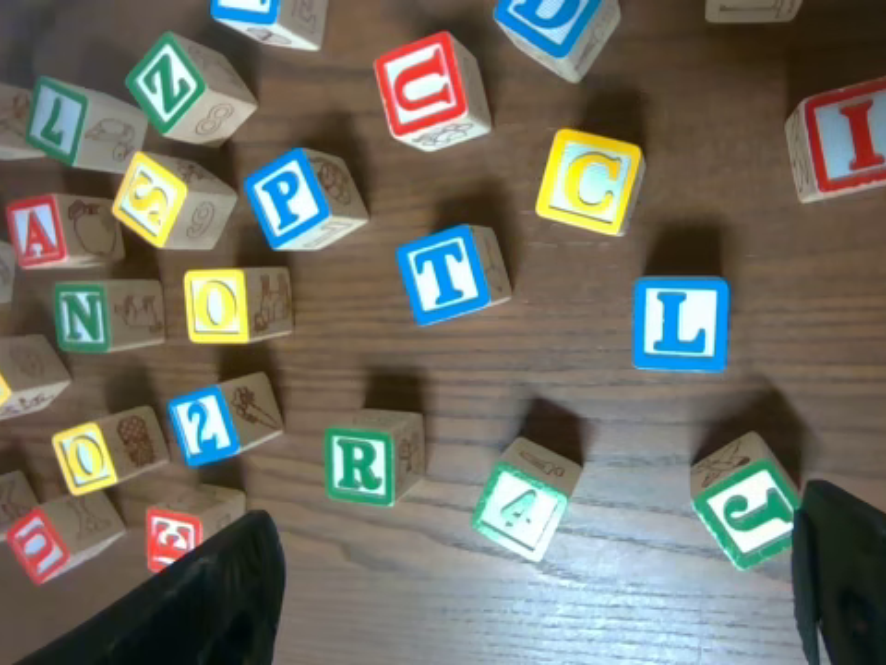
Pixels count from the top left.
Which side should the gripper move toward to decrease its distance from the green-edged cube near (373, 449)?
Left
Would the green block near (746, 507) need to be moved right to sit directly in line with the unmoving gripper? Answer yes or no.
No
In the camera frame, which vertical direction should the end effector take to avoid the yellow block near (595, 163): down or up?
Down
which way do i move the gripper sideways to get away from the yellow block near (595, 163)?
Left
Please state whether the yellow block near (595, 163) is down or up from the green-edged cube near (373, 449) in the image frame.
Up
